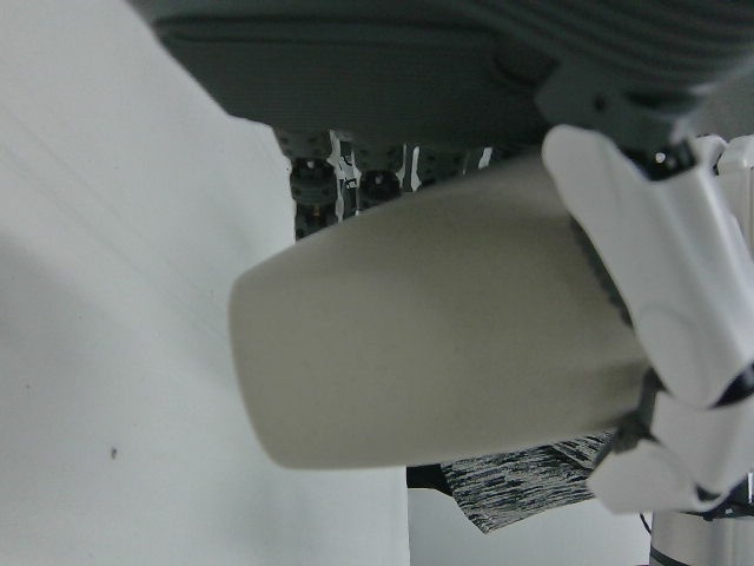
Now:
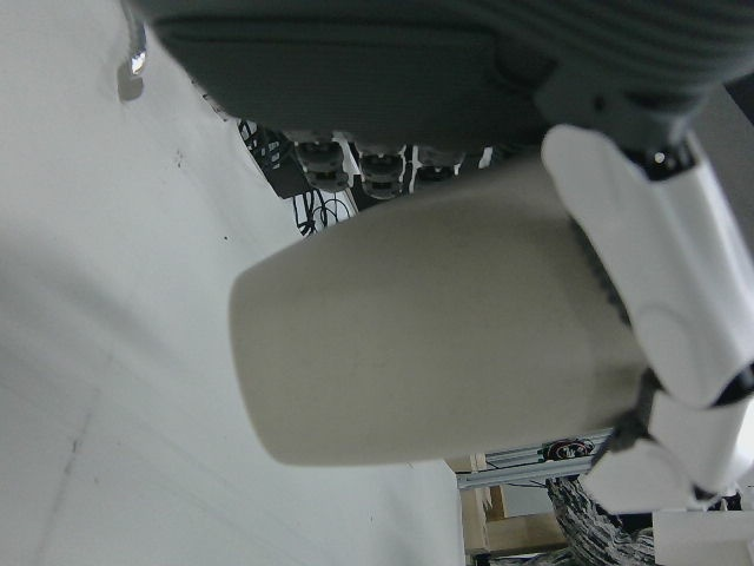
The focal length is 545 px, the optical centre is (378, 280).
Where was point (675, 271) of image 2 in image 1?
moved
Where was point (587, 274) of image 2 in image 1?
moved
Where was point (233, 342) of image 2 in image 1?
moved
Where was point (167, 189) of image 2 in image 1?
out of view
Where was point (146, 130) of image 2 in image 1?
out of view
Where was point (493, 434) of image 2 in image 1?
moved
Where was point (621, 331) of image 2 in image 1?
moved
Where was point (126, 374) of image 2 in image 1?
out of view
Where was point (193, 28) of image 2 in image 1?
on the gripper
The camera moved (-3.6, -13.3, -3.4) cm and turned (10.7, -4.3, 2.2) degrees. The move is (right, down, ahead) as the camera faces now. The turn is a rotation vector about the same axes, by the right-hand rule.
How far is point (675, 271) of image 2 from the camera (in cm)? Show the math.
Same point in image 1: it moved, so can't triangulate
Estimated depth ≈ 7.7 cm
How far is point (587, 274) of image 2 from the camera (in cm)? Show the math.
Same point in image 1: it moved, so can't triangulate
Estimated depth ≈ 10.8 cm
